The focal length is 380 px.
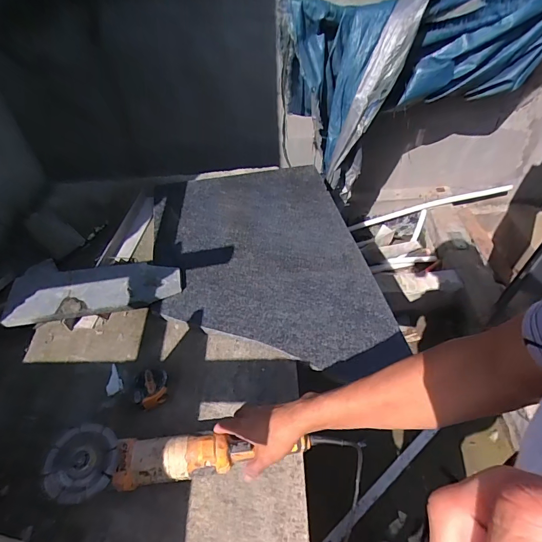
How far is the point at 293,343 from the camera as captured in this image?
774 millimetres

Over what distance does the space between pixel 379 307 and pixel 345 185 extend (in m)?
0.734

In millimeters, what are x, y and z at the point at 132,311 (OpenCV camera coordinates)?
(-318, 92, 870)

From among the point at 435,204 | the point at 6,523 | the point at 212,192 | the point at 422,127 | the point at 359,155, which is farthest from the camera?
the point at 435,204

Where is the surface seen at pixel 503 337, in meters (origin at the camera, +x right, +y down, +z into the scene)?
(0.218, 0.062, 0.355)

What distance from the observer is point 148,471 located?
586 millimetres

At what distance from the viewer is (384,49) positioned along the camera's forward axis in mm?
1073

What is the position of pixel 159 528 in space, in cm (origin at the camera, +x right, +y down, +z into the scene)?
(-17.3, 39.9, 58.6)

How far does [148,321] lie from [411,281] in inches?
47.71

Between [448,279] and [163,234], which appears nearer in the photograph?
[163,234]

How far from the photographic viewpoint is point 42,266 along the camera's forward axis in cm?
92.6

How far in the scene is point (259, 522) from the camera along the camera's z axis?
588 millimetres

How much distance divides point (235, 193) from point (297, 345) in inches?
22.23

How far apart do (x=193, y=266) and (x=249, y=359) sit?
29.3cm

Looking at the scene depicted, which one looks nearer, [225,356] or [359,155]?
[225,356]

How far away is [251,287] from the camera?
87.5 centimetres

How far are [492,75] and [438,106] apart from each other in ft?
0.616

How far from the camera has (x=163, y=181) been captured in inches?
48.07

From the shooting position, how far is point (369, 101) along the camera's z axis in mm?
1165

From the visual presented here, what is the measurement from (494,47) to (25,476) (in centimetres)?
170.4

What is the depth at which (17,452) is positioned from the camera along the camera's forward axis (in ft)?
2.212

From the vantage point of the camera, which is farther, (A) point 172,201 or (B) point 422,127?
(B) point 422,127

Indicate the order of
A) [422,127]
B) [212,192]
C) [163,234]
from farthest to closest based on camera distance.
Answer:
[422,127]
[212,192]
[163,234]
